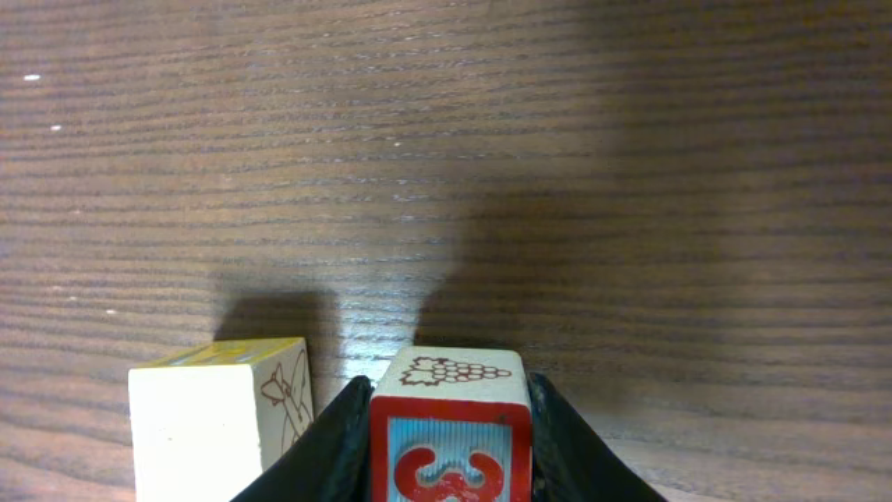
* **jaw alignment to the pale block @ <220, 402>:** left 2 in; up 0 in
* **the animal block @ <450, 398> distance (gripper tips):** 1 in
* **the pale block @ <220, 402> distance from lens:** 4 in
